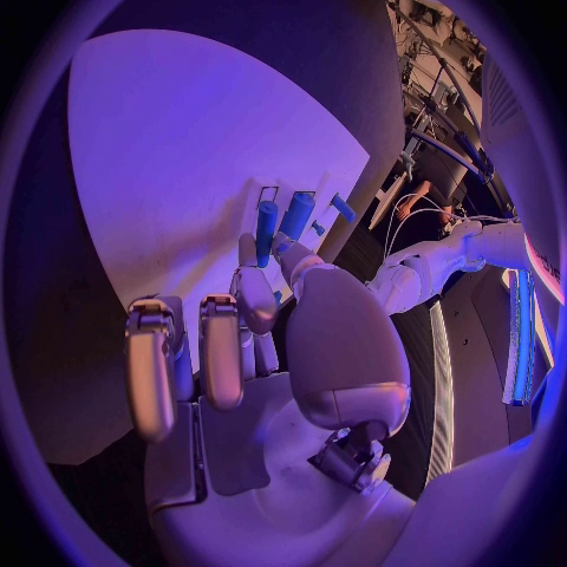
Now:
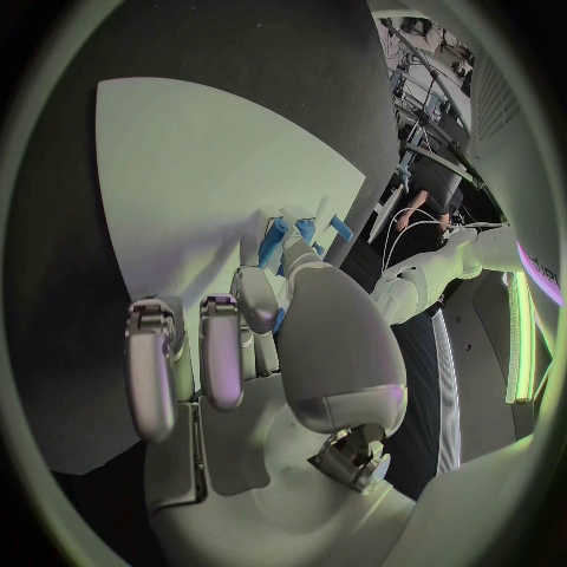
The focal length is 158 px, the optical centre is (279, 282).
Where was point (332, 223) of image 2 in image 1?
[333, 203]
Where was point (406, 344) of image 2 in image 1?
[405, 334]
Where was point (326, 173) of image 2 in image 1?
[328, 145]
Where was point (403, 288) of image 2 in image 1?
[406, 276]
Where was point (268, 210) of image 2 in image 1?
[262, 179]
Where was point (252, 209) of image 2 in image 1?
[245, 176]
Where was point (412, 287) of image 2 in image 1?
[416, 276]
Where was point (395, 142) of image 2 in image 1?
[400, 125]
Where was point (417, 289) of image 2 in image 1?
[420, 279]
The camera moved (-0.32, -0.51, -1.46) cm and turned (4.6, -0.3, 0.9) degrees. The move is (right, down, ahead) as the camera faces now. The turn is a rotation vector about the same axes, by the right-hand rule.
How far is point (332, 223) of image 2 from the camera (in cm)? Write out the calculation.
Match in image 1: (333, 203)
Lens distortion: too large to triangulate
Estimated depth ≈ 25.5 cm
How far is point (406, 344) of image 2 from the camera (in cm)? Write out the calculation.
Match in image 1: (405, 334)
Lens distortion: too large to triangulate
Estimated depth ≈ 139.1 cm
